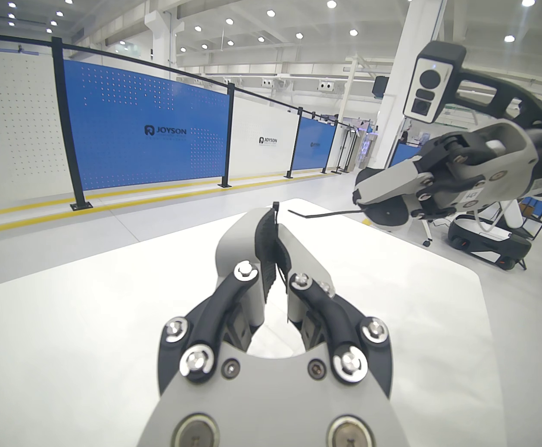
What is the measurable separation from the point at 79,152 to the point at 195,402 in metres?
2.137

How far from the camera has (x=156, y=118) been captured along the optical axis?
1.788 m

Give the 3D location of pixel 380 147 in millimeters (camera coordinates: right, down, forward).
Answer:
(2055, -1422, 3779)

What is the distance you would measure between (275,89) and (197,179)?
4.385 m

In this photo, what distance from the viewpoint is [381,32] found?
403.1 cm

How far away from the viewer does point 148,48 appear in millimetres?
4869

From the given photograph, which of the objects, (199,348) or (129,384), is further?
(129,384)

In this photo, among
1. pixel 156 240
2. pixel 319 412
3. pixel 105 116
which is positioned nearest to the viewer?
pixel 319 412

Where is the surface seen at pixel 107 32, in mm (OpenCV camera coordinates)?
(-4096, -4741, 4700)

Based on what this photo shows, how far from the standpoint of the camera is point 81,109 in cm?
141.3

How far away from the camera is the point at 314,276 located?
96 millimetres

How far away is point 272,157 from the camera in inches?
125.73

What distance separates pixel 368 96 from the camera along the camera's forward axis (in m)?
5.012

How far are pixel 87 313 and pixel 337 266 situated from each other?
42.5 cm

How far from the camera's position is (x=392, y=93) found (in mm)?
3468

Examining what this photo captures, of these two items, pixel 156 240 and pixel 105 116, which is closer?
pixel 156 240

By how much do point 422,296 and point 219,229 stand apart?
1.521 feet

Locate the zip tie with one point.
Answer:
(326, 215)
